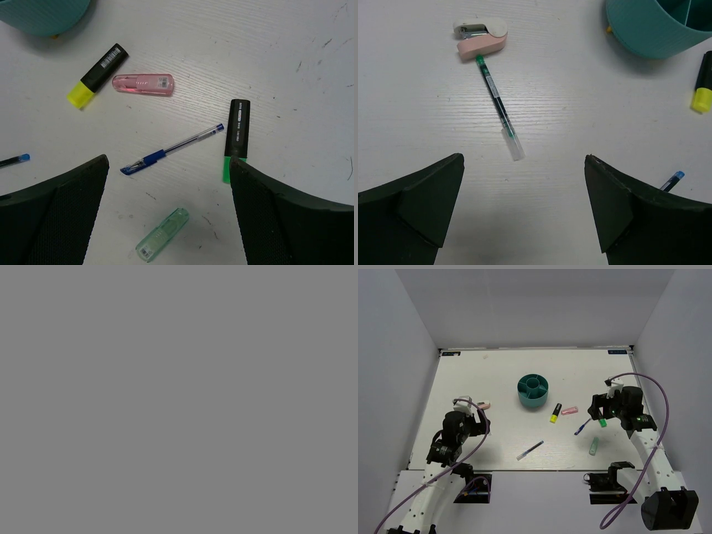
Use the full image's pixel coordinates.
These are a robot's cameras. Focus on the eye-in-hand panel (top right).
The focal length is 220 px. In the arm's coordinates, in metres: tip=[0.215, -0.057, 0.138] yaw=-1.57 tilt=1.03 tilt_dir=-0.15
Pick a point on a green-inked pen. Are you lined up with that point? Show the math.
Green-inked pen: at (501, 110)
Spot straight below the gripper: (502, 160)
Error right in the picture ≈ -0.004 m
Error up in the picture ≈ 0.063 m
Picture right, in the arm's axes = (cos(yaw), sin(yaw)) = (cos(-1.57), sin(-1.57)) = (0.001, -1.000)
Picture up, in the arm's axes = (-sin(yaw), cos(yaw)) = (1.000, 0.001)
Move = error right × picture right + error up × picture up = -0.004 × (0.001, -1.000) + 0.063 × (1.000, 0.001) = (0.063, 0.004) m
New position = tip + move = (0.215, -0.057) + (0.063, 0.004) = (0.278, -0.053) m
Length of the move = √(0.063² + 0.004²) = 0.063 m
Lined up (within 0.02 m)? 0.063 ≥ 0.02, so no
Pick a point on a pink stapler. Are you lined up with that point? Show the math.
Pink stapler: at (481, 37)
Spot straight below the gripper: (502, 160)
Error right in the picture ≈ -0.033 m
Error up in the picture ≈ 0.149 m
Picture right, in the arm's axes = (cos(yaw), sin(yaw)) = (cos(-1.57), sin(-1.57)) = (0.001, -1.000)
Picture up, in the arm's axes = (-sin(yaw), cos(yaw)) = (1.000, 0.001)
Move = error right × picture right + error up × picture up = -0.033 × (0.001, -1.000) + 0.149 × (1.000, 0.001) = (0.149, 0.033) m
New position = tip + move = (0.215, -0.057) + (0.149, 0.033) = (0.364, -0.024) m
Length of the move = √(0.149² + 0.033²) = 0.153 m
Lined up (within 0.02 m)? 0.153 ≥ 0.02, so no
